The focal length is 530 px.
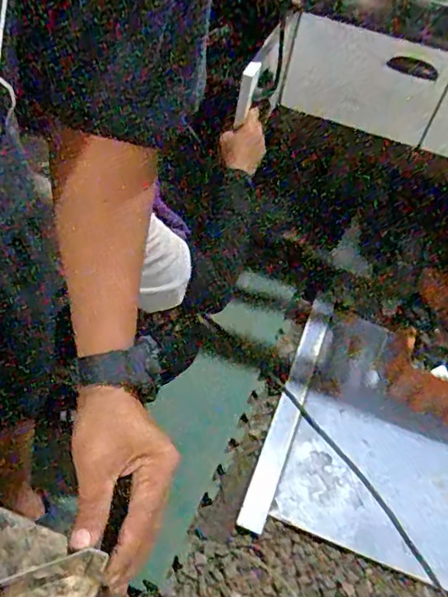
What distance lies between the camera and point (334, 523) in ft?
3.859

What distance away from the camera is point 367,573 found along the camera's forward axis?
1140mm

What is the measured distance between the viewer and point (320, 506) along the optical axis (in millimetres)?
1199

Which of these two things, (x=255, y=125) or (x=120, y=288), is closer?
(x=120, y=288)

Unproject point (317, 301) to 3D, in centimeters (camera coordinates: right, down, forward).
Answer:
(28.0, 1.5, 164.8)

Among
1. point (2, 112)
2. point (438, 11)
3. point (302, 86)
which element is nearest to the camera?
point (2, 112)

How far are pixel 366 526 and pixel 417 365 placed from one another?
0.494 meters

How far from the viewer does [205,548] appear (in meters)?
1.118

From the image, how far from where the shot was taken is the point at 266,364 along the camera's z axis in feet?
4.728

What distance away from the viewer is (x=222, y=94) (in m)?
1.070

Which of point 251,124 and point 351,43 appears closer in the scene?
point 251,124

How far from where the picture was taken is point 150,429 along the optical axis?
39.8cm

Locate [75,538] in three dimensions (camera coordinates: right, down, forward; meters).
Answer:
(-0.105, 0.171, 0.362)

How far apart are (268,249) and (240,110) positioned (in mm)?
611

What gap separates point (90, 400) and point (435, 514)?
1.100 metres

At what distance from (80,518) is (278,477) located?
0.952m

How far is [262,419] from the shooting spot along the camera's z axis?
1.342 metres

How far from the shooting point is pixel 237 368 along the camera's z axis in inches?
55.79

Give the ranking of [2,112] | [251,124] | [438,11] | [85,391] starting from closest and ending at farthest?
[2,112] → [85,391] → [251,124] → [438,11]

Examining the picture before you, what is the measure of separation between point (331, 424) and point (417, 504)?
0.871 ft

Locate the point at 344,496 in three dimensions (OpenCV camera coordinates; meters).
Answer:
(0.277, 0.463, 1.222)

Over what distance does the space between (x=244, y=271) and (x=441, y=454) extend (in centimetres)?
71.5

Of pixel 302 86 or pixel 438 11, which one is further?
pixel 302 86
